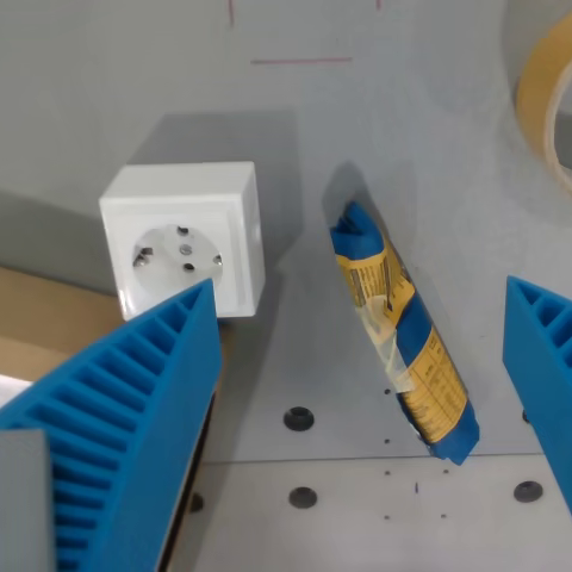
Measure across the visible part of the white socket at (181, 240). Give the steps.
Actual size ≈ 7.0 cm
Opposite edges: (107, 242), (261, 238)
Apparent size = √((261 − 107)² + (242 − 238)²) = 154 px
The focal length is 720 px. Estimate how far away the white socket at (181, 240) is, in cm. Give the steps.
Depth = focal length × actual size ÷ apparent size = 720 × 7.0 ÷ 154 = 32.7 cm
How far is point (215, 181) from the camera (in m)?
0.324
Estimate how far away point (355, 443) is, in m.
0.430
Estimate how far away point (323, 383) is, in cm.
41.0
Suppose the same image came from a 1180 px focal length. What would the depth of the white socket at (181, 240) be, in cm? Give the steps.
Depth = focal length × actual size ÷ apparent size = 1180 × 7.0 ÷ 154 = 53.6 cm
